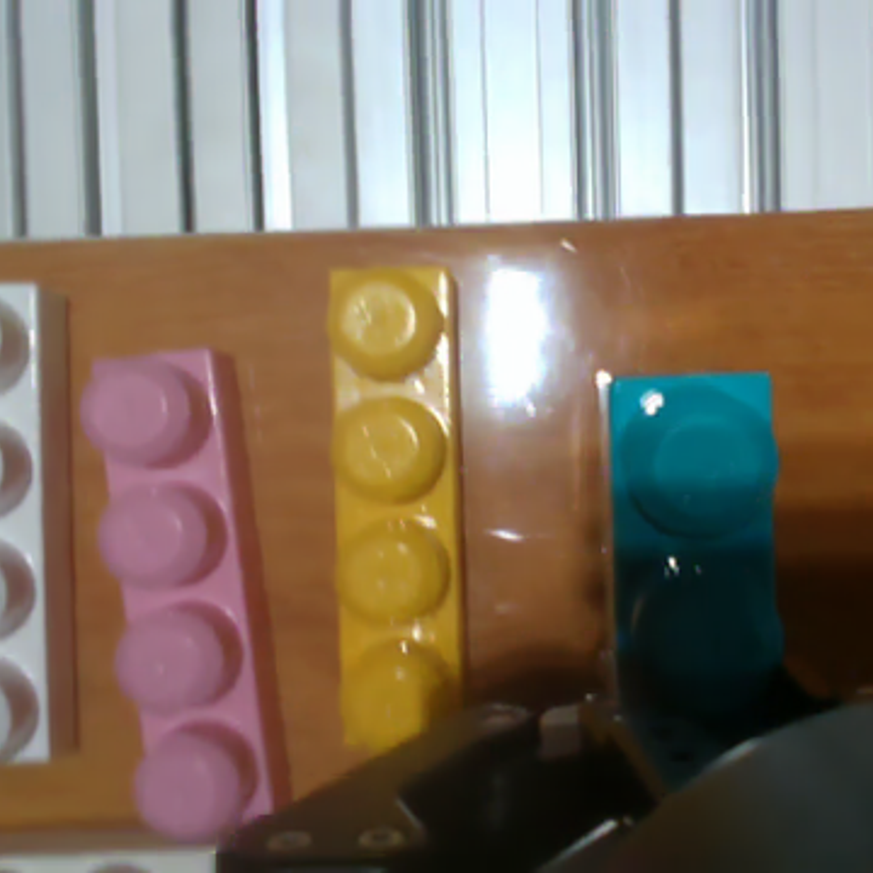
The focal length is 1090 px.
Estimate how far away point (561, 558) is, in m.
0.299
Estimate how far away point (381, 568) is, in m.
0.262
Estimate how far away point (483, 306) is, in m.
0.298
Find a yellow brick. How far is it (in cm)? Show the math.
Location: (391, 304)
Endpoints: (338, 510), (457, 507)
Apparent span = √((457 − 338)² + (510 − 507)²) = 119 px
Physical span ≈ 3.0 cm
Distance from the camera = focal length × physical span ÷ apparent span = 1090 × 3.0 ÷ 119 = 27.5 cm
